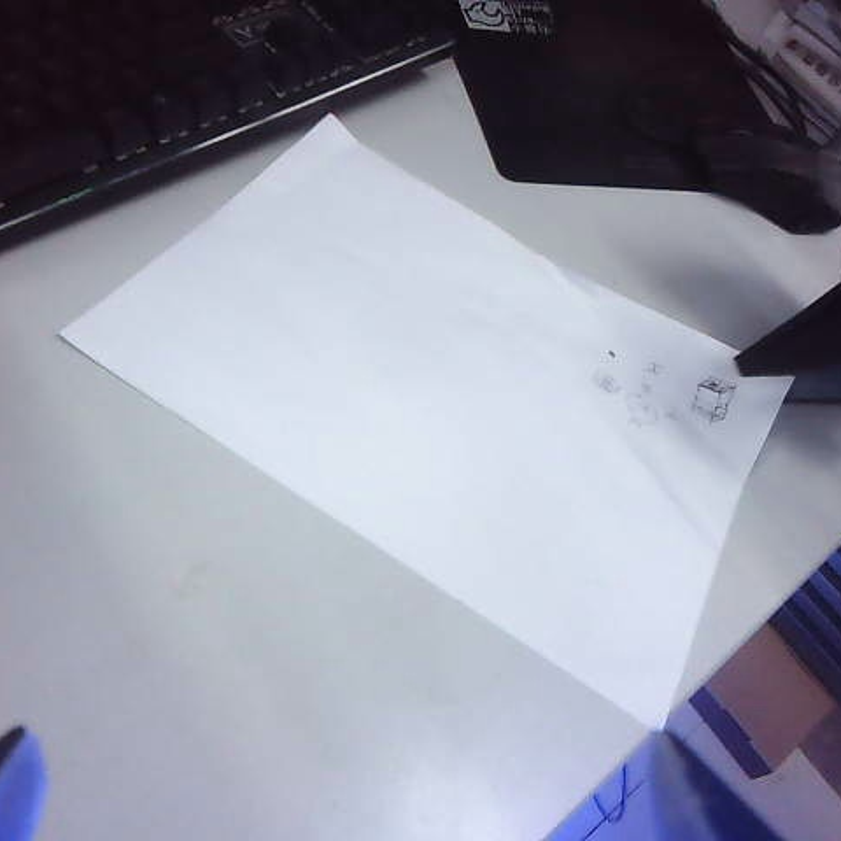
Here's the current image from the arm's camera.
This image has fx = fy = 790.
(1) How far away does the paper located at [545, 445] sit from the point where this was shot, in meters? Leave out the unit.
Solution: 0.377
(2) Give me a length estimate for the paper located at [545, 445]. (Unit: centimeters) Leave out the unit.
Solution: 29.2
